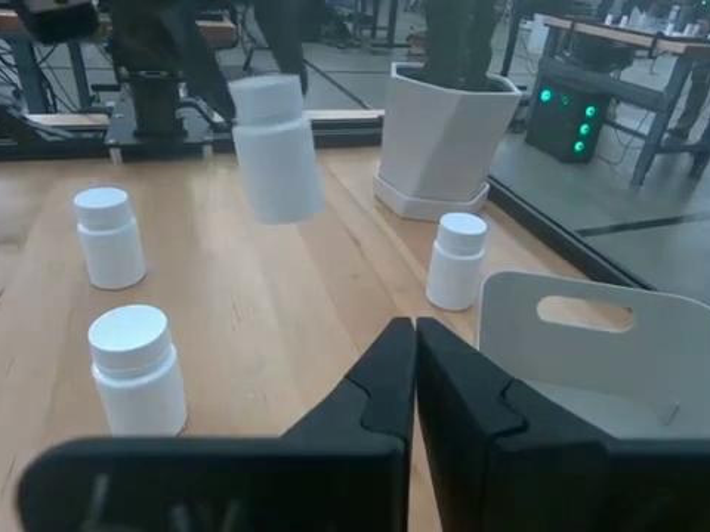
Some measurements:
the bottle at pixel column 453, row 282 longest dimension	7.8 cm
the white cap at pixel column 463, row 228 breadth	3.5 cm
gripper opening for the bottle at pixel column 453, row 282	3.8 cm
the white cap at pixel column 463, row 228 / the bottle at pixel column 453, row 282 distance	4.5 cm
